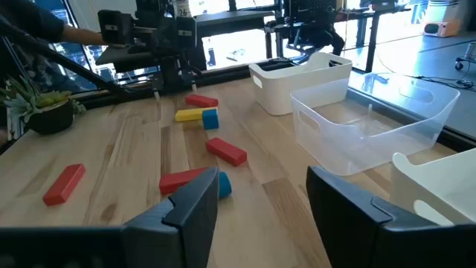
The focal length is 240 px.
Relative to where the gripper currently aims, the red bar block located at (58, 193) lies 10.5 inches to the left and 5.4 inches down.
The TCP must translate sideways to align with the white bin located at (352, 144), by 4.9 inches to the right.
The lateral correction needed for the blue block located at (209, 114) is to the left.
Distance from the fingertips to the yellow block located at (189, 115): 16.9 inches.
The along-axis distance from the fingertips to the blue block located at (209, 114) works out to 14.2 inches.
